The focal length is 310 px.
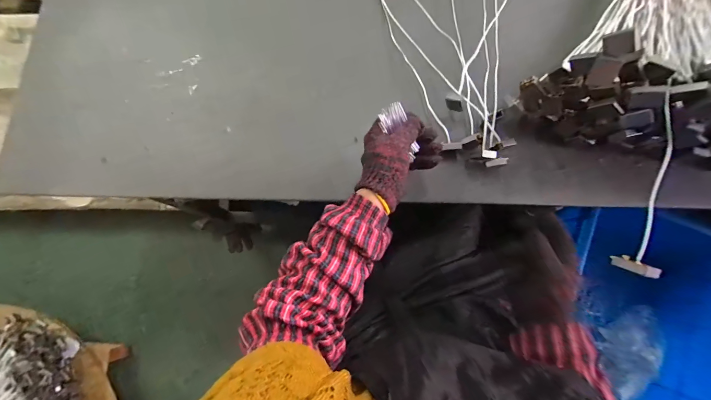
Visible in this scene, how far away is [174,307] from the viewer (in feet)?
4.076

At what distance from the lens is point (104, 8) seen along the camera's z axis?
591 millimetres

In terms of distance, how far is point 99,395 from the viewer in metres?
1.049

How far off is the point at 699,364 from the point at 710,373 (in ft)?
0.087

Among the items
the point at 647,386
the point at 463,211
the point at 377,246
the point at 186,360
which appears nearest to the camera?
the point at 377,246

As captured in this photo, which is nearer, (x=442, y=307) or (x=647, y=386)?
(x=442, y=307)

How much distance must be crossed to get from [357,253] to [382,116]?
0.185 meters

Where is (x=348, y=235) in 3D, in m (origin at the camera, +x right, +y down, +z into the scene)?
(-0.008, 0.042, 0.366)

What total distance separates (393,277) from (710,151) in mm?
568

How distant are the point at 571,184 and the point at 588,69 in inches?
7.68

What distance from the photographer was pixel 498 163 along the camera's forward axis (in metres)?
0.496

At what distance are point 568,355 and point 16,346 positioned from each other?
142.6cm

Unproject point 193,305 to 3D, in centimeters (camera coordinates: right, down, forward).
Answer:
(-63.2, 41.2, 122.8)

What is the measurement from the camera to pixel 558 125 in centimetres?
50.5

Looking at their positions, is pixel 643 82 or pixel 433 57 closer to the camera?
pixel 643 82

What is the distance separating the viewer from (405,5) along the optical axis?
0.566m

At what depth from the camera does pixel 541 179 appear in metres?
0.525

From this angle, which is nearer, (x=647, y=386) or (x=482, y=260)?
(x=482, y=260)

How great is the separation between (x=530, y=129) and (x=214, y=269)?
45.60 inches

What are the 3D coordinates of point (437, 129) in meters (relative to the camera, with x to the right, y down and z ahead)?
(0.140, -0.121, 0.538)

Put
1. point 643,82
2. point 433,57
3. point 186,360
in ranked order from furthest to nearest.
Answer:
point 186,360, point 433,57, point 643,82

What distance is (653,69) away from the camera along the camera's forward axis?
0.431 metres

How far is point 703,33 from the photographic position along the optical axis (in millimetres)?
471
